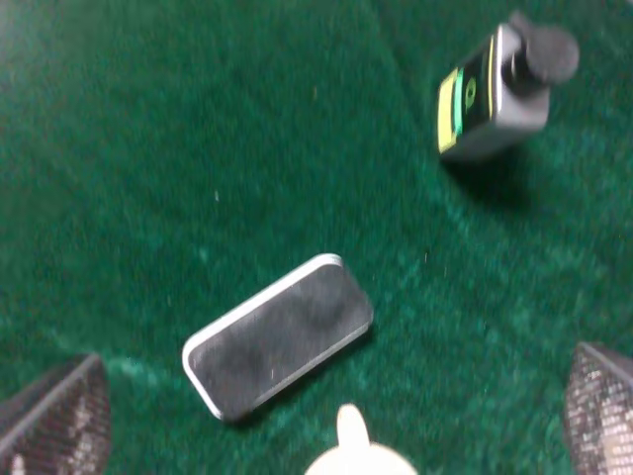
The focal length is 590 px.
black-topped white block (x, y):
[277, 336]
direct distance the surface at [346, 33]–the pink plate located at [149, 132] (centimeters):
No pink plate in view
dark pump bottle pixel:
[494, 93]
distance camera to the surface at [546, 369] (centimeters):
46.2
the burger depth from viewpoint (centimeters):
Not in the image
